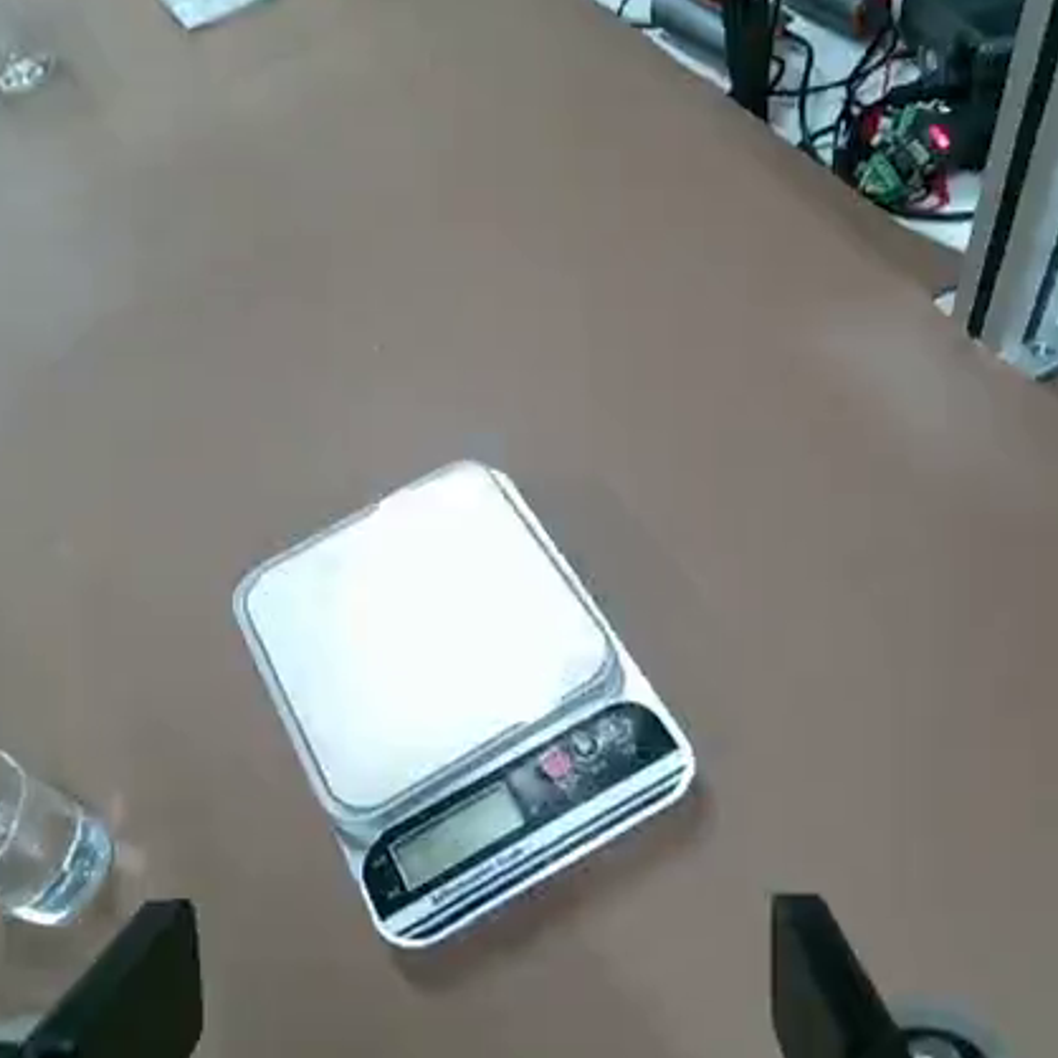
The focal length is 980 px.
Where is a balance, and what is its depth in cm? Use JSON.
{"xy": [454, 692], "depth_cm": 42.3}
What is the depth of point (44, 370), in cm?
64.3
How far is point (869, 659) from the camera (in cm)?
43.9
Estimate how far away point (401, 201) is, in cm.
68.4
